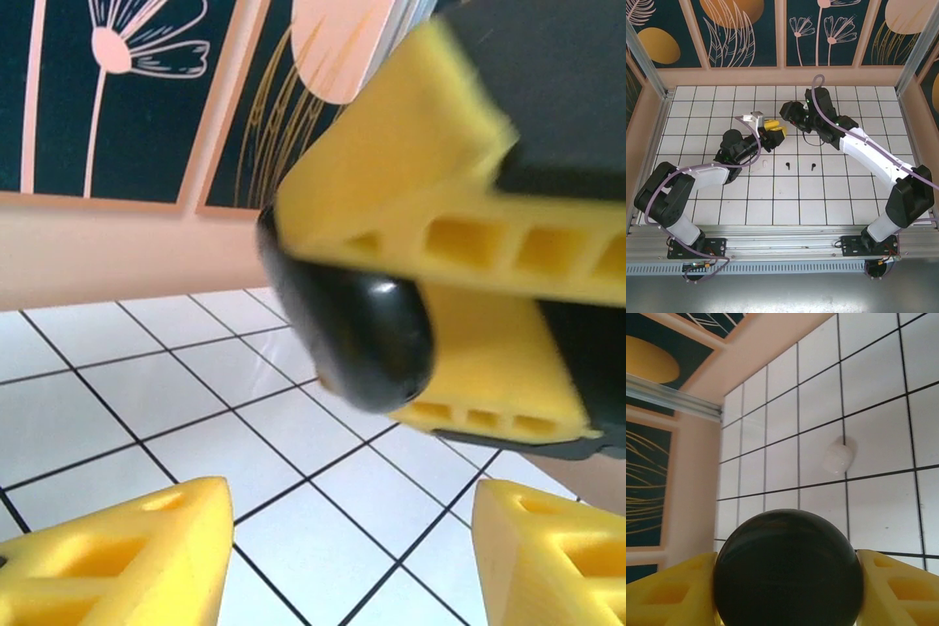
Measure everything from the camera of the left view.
(1) The spot at 368,354 and the spot at 145,439: how much farther off is the second one, in mm?
Solution: 332 millimetres
(2) Which object, the spot at 607,312 or the spot at 201,550, has more distance to the camera?
Solution: The spot at 607,312
(3) Could you tell me how far apart the spot at 201,550 and the black case located at 360,325 really are, in mm?
Solution: 42 millimetres
(4) How far away does the black case located at 360,325 sit from the point where this was shot, in mm?
Solution: 82 millimetres
(5) which is nearer, the spot at 440,317 or the spot at 579,31
Solution: The spot at 579,31
(6) Give the depth of the spot at 522,357 relative to the camera. I need it in mm.
Solution: 120 millimetres
